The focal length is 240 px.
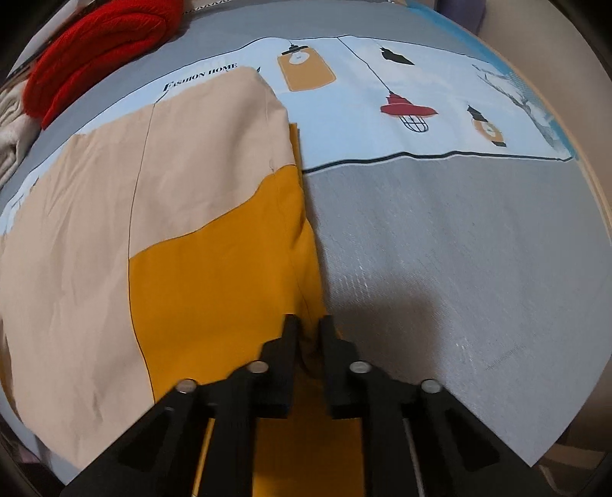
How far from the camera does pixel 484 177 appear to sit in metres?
0.192

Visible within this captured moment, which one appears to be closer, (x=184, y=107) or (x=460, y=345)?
(x=460, y=345)

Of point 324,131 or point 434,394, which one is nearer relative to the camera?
point 434,394

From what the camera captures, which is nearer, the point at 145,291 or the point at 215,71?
the point at 145,291

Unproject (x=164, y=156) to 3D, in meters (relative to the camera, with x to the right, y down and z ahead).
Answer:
(-0.126, -0.092, 0.169)

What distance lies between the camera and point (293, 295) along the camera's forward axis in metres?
0.125

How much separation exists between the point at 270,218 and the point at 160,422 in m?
0.124

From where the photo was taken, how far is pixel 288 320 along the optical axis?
10.9cm

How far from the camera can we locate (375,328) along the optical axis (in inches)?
5.99

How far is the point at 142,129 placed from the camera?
0.183m

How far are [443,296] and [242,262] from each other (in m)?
0.150

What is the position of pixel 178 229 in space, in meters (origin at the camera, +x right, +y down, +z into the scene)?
(-0.092, -0.022, 0.151)

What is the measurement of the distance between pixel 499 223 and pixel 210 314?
26.9cm

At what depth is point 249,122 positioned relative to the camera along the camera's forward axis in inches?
6.72

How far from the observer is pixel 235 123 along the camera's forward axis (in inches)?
6.56

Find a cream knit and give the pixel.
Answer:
(11, 145)

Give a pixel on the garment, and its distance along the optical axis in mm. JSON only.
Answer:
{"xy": [160, 214], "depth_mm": 156}

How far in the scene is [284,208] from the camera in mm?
143

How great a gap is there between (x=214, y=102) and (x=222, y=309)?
0.185 metres
